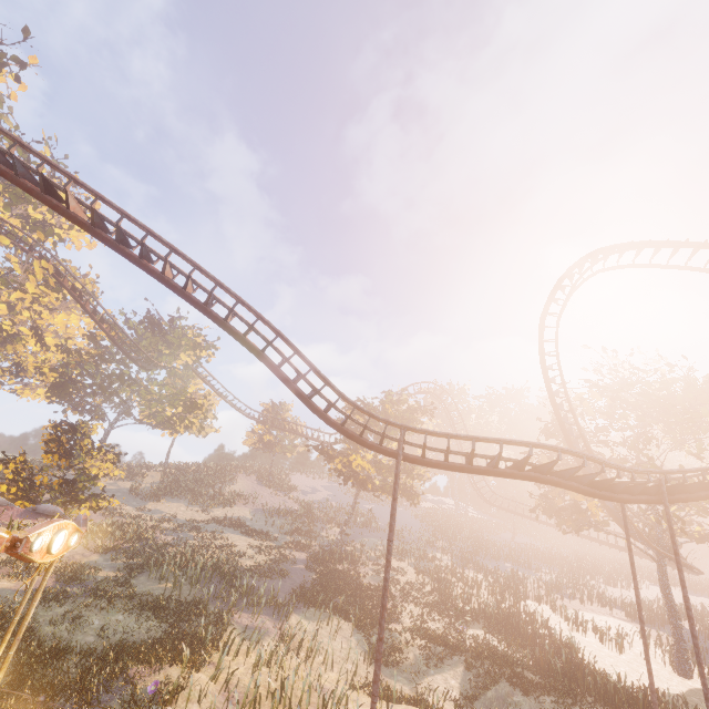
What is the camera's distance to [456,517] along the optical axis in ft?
200

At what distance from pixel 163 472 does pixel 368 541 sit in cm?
2885

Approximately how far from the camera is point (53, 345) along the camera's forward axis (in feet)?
125

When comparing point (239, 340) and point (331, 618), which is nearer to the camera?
point (239, 340)

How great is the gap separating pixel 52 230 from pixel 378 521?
48.9m

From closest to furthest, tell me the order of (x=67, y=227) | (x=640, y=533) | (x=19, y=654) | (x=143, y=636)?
(x=19, y=654) < (x=143, y=636) < (x=640, y=533) < (x=67, y=227)

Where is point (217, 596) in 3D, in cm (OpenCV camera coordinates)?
(-707, 1250, 1831)

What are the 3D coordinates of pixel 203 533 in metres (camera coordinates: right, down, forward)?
(-13.15, 15.56, 30.83)

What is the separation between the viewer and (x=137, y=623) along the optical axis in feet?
49.3

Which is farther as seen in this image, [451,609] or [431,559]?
[431,559]

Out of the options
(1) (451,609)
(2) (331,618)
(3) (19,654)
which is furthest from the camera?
(1) (451,609)

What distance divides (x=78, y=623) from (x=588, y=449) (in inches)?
1060

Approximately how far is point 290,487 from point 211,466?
42.3 ft

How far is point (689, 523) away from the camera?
27.3 metres

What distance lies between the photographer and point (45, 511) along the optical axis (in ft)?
29.4

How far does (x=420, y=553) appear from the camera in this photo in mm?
34375

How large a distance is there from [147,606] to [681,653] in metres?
30.1

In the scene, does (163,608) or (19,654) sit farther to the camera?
(163,608)

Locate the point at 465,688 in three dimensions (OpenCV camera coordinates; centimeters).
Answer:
(507, 1521, 1614)

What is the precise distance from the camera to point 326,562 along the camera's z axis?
1126 inches

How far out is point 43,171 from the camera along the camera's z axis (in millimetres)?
35625

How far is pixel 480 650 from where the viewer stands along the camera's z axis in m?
18.4

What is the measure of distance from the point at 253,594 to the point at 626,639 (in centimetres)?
2609
